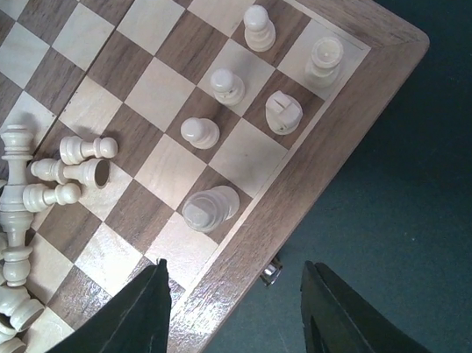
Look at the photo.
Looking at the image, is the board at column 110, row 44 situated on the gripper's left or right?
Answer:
Left.
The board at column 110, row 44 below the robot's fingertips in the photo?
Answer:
No.
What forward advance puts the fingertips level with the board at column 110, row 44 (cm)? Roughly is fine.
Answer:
Approx. 13 cm.
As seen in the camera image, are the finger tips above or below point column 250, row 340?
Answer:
Above.
